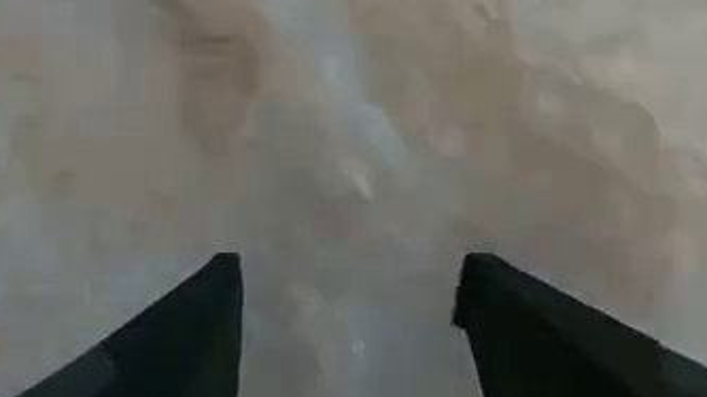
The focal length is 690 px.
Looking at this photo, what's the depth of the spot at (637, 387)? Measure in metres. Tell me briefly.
Close to 0.068 meters.
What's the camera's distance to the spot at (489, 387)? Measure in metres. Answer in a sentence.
I'd estimate 0.101 meters.
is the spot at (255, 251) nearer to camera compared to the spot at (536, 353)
no
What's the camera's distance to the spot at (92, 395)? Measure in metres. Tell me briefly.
0.063 meters, roughly.
